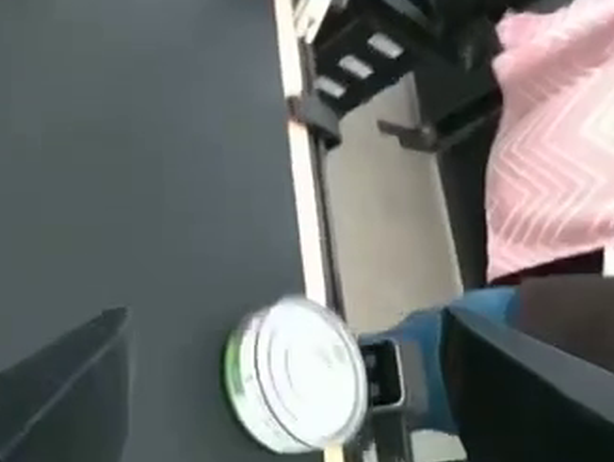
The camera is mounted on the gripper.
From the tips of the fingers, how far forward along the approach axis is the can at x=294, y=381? ~18.9 cm
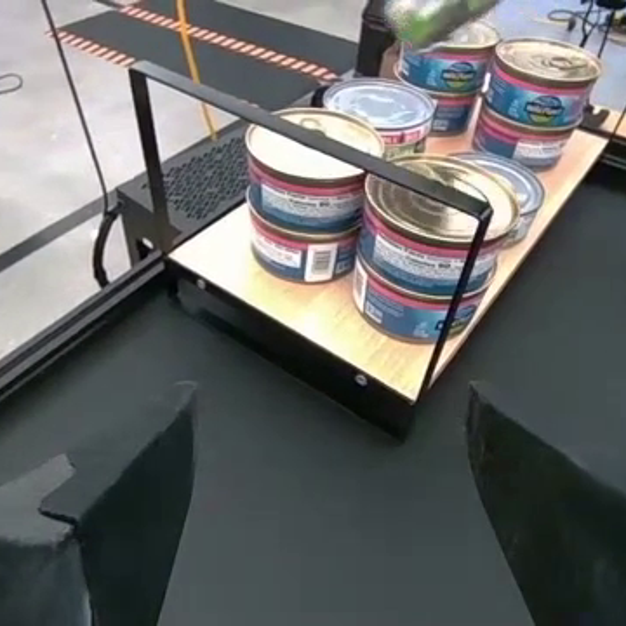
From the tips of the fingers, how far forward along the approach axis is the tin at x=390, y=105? ~37.1 cm
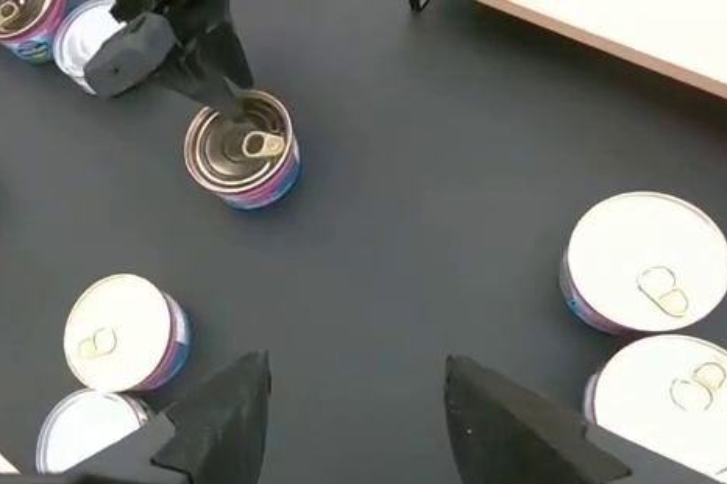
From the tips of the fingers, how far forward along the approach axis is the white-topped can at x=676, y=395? ~14.6 cm
